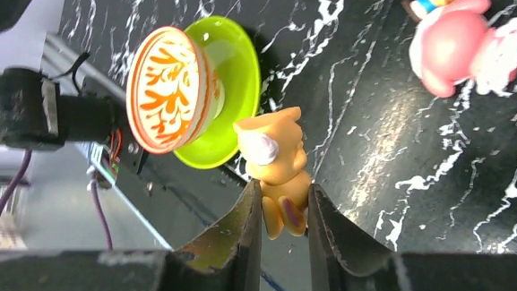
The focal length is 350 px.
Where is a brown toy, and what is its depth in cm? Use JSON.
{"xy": [270, 137], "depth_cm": 12.9}
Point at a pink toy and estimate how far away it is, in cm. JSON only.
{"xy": [454, 47], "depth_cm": 19.5}
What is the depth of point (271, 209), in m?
0.137
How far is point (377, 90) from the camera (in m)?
0.259
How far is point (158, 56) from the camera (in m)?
0.346
